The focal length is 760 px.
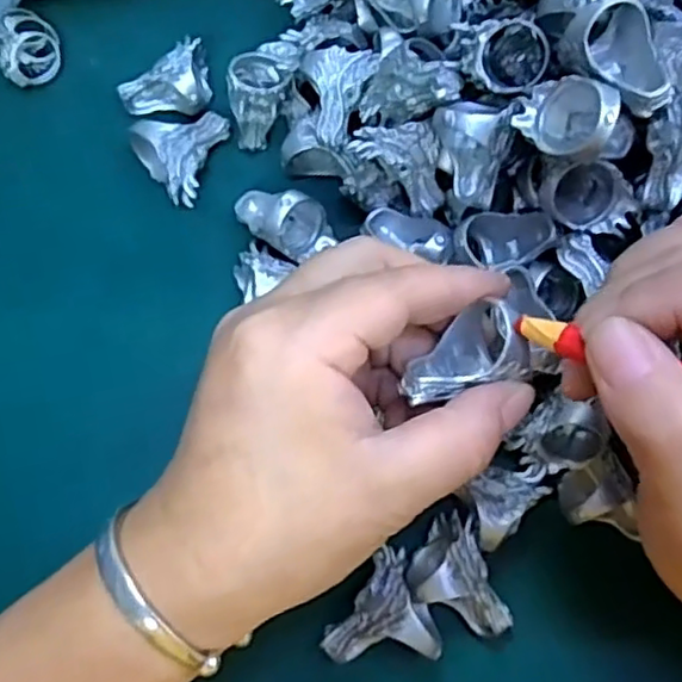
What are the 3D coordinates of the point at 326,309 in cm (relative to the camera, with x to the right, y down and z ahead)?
(-0.4, -0.8, 19.4)

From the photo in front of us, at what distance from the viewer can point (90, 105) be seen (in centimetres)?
31.6

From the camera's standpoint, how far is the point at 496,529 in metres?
0.253

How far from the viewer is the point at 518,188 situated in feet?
0.873

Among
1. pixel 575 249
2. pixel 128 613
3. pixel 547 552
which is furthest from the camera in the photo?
pixel 547 552

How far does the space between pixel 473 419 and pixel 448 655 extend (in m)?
0.105

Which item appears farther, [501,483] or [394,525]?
[501,483]

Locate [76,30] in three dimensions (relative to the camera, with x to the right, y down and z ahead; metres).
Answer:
(-0.115, -0.135, 0.323)

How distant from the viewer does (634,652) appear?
0.268 meters

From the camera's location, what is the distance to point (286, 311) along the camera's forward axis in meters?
0.194

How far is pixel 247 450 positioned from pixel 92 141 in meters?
0.186

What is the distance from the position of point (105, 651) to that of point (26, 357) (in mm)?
142

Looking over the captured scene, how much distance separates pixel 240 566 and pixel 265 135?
0.591 feet

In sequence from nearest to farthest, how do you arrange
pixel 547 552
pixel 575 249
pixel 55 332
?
pixel 575 249
pixel 547 552
pixel 55 332

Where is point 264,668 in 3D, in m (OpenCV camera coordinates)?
(-0.025, 0.109, 0.268)

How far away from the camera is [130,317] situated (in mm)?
305

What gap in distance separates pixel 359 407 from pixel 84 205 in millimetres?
176

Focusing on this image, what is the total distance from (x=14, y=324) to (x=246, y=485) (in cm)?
16.3

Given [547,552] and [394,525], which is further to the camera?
[547,552]

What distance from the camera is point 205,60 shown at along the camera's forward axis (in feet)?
1.041

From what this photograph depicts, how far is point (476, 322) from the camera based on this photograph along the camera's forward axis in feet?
0.758

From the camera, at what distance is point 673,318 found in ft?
0.560

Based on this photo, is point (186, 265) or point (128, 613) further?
point (186, 265)
